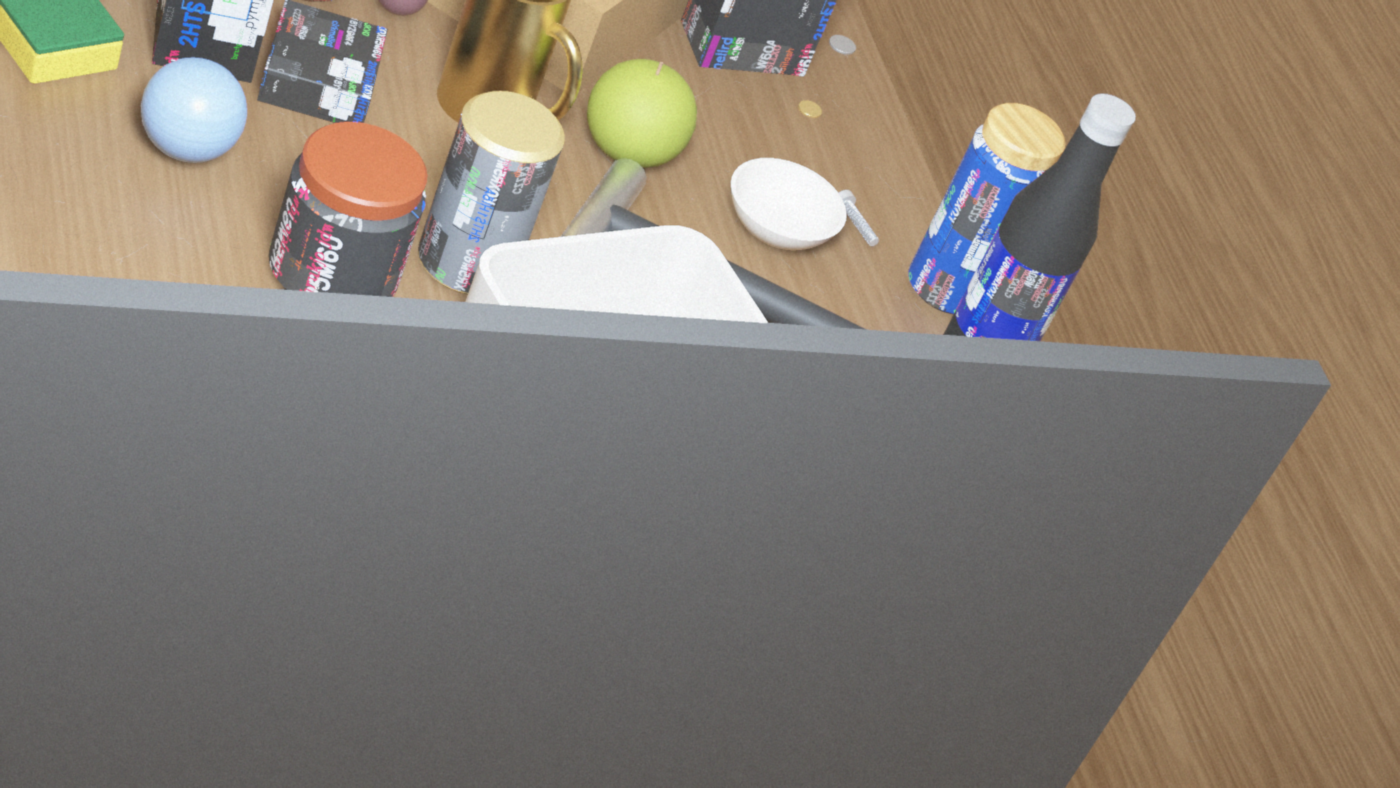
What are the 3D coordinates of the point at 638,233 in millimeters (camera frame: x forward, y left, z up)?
(1710, 39, 102)

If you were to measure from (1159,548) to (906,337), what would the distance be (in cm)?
26.5

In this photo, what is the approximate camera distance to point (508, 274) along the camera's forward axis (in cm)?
167.7

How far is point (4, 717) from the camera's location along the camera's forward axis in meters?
1.478

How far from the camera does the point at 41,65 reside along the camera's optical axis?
1.735 metres

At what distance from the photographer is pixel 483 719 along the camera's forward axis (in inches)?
62.29

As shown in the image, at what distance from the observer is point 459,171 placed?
1.675 metres

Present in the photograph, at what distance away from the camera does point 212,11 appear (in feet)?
5.808

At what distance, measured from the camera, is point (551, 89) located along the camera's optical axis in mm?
1916

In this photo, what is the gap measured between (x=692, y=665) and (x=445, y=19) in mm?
578

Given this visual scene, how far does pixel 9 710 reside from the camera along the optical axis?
1475 millimetres

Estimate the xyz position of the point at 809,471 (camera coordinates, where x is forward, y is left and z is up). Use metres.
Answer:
(1.486, -0.060, -0.043)

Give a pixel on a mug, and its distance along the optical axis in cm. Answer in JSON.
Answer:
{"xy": [508, 52], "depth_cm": 180.9}

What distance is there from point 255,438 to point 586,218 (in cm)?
46.7

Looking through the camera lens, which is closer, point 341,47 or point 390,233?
point 390,233

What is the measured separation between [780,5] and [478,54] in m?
0.263

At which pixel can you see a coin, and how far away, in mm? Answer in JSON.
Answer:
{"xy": [809, 109], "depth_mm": 1994}

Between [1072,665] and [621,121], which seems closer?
[1072,665]

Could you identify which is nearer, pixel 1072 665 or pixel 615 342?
pixel 615 342
